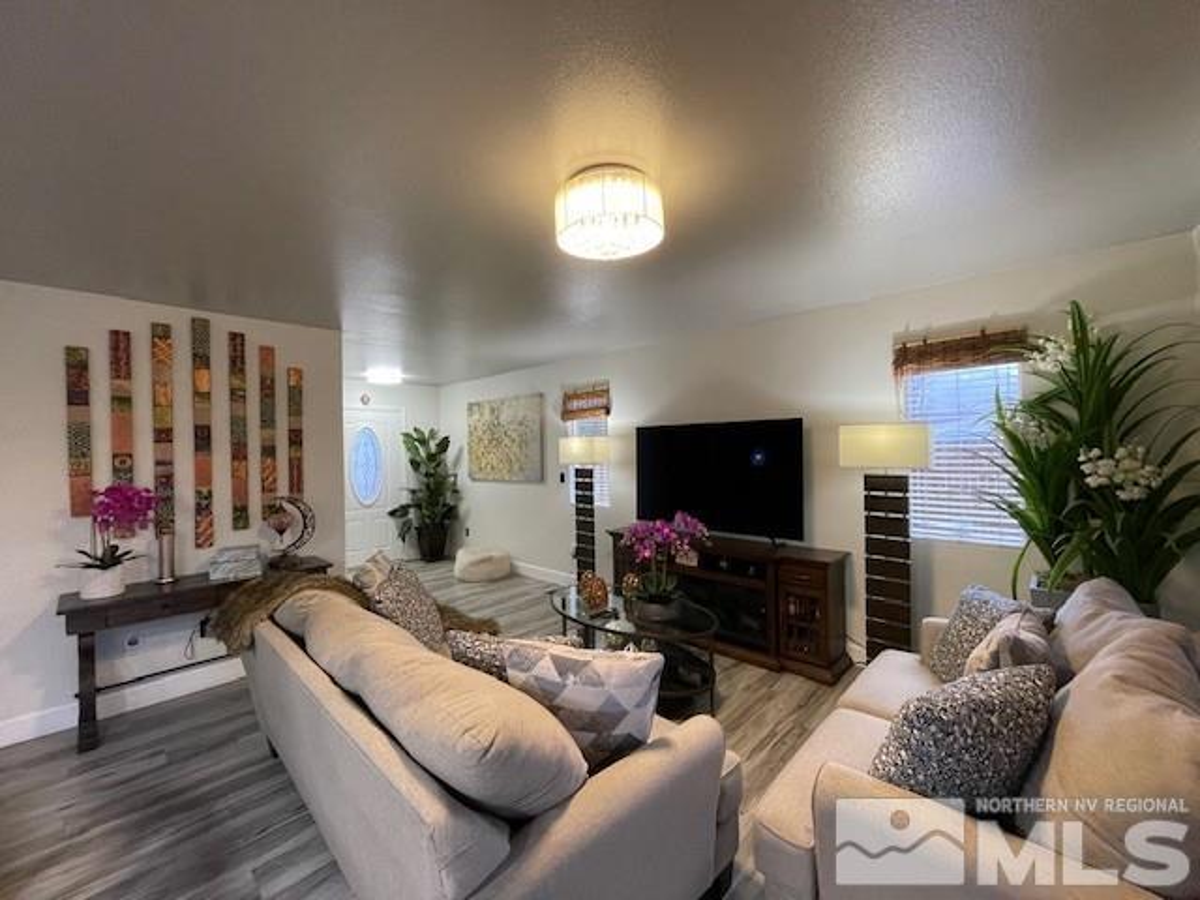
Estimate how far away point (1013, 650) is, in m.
1.47
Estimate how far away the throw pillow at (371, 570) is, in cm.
230.5
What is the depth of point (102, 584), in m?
2.66
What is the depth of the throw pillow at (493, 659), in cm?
147.1
